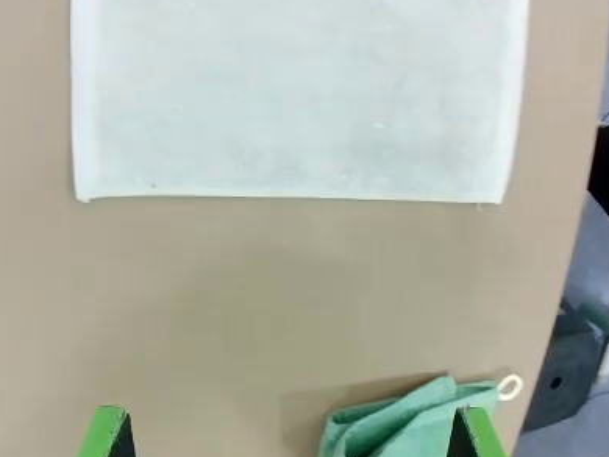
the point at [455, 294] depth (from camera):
19 in
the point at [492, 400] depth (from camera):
21 in
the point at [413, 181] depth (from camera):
17 in
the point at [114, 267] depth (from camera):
15 in
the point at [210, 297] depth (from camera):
17 in
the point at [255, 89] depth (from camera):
15 in
